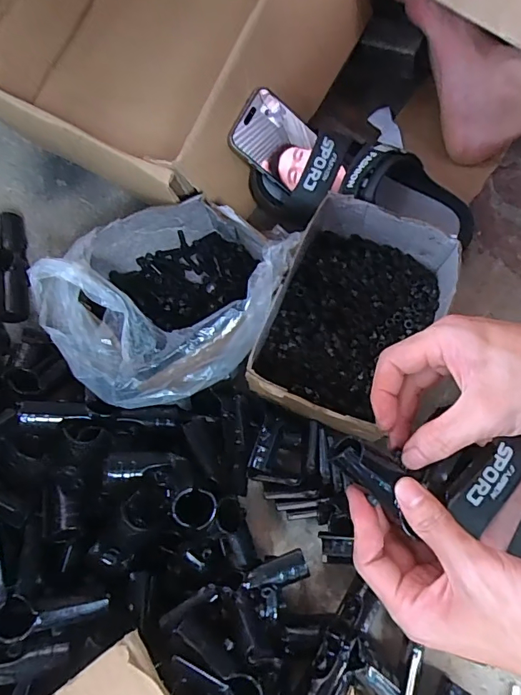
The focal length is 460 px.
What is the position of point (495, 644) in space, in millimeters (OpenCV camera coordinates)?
(121, 153, 235)

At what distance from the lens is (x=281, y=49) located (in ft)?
1.518

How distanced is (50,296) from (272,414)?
0.236m

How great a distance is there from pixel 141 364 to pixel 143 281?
172mm

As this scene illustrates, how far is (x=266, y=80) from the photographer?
0.471m

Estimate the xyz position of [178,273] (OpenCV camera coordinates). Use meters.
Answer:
(-0.095, -0.086, 0.530)

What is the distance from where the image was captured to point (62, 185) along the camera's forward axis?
58.6 cm

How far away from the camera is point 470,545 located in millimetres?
251

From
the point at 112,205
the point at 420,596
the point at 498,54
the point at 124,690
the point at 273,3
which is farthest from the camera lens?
the point at 112,205

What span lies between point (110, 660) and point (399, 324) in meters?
0.370

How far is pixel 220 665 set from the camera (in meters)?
0.328

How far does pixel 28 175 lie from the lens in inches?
23.41

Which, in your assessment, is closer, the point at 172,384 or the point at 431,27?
the point at 172,384

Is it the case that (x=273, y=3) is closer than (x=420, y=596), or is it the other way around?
(x=420, y=596)

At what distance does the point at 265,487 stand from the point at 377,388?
0.191 meters

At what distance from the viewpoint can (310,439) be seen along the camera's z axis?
44.2 cm

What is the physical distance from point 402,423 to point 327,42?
42.0 centimetres

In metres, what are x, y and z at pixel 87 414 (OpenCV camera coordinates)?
(-0.148, 0.058, 0.390)

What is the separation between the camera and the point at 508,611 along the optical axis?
232 millimetres

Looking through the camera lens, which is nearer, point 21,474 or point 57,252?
point 21,474

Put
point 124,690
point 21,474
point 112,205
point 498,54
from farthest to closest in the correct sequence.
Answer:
point 112,205 > point 498,54 > point 21,474 > point 124,690

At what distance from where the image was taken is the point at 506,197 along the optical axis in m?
0.557

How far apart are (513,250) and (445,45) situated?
0.246m
